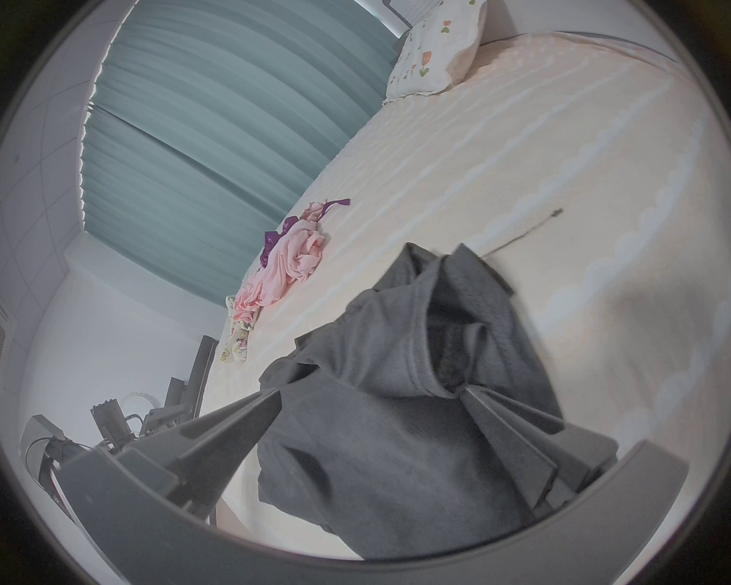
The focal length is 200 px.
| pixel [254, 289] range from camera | 537 mm. |
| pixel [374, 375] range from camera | 116 mm. |
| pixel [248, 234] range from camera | 1648 mm. |
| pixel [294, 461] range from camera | 136 mm. |
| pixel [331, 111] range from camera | 1016 mm. |
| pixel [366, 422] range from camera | 110 mm. |
